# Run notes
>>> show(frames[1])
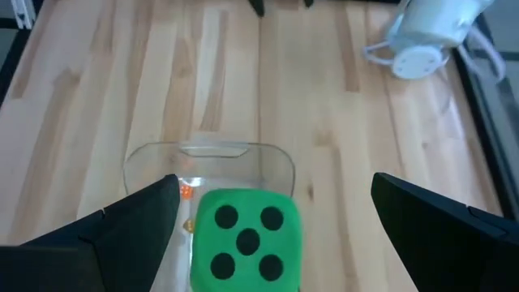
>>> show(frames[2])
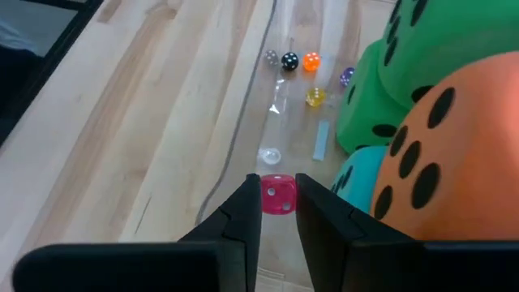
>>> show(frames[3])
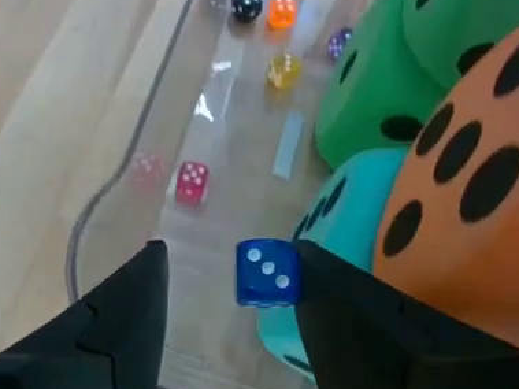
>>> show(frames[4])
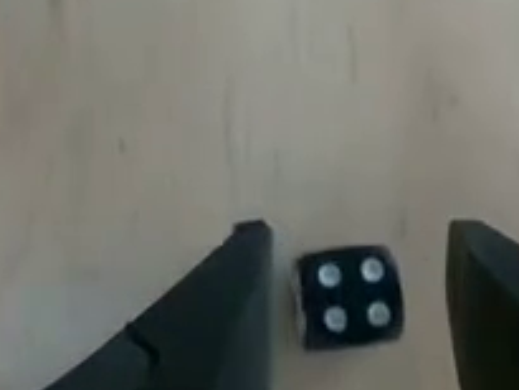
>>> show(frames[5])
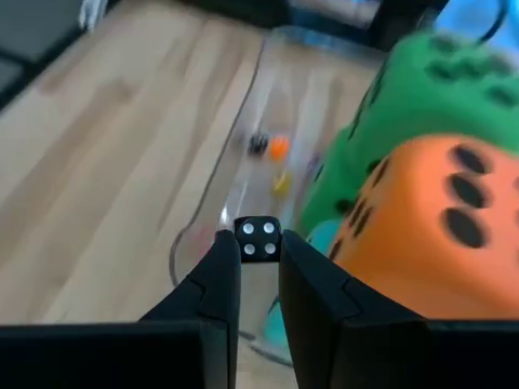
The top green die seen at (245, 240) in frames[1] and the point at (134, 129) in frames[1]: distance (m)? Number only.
0.274

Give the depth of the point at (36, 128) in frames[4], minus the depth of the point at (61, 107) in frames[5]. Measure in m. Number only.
-0.202

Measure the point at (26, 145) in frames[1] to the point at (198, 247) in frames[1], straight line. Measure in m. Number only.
0.338

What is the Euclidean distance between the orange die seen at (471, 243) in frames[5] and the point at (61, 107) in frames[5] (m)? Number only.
0.353

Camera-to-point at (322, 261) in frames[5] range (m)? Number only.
0.085

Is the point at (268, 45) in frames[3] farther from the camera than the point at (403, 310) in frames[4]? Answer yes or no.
Yes

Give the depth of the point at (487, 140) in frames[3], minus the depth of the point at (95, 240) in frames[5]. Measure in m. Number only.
-0.163

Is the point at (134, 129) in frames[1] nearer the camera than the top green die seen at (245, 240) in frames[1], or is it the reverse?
top green die seen at (245, 240) in frames[1]

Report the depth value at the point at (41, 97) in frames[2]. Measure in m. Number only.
0.265

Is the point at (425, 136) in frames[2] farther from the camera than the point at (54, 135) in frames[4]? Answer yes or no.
No

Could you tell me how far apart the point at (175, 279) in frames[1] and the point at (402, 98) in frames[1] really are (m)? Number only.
0.430

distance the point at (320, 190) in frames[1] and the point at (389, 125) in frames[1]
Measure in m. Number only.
0.159

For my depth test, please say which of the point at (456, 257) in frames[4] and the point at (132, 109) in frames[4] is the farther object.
point at (132, 109) in frames[4]

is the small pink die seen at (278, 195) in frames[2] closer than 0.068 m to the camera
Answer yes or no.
No

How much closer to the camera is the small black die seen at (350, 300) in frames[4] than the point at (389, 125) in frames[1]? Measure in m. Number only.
0.300

